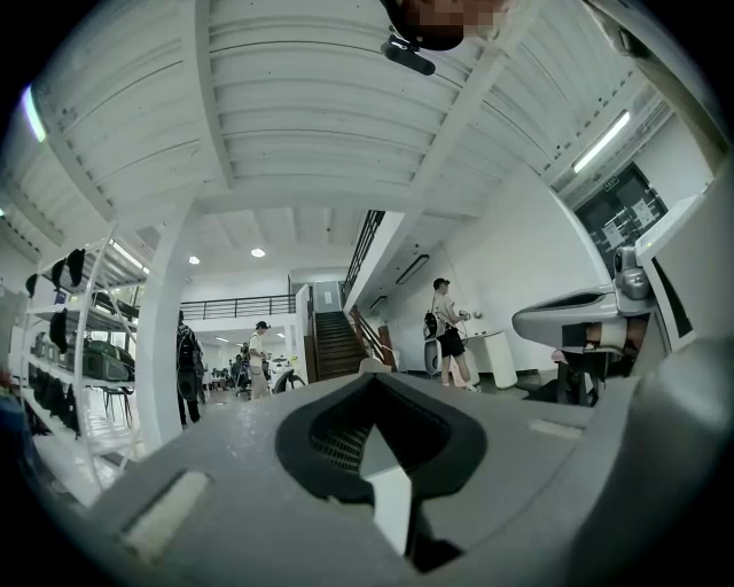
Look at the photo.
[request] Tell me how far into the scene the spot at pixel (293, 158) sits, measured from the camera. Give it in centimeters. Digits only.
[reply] 131.2
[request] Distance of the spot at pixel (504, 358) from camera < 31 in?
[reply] Nope.
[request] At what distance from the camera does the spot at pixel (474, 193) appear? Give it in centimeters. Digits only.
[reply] 204.7
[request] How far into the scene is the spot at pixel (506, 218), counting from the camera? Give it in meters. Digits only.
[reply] 1.900
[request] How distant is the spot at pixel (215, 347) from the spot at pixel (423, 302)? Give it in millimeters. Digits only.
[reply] 6309
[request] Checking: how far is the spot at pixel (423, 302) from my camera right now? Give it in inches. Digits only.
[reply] 151.8
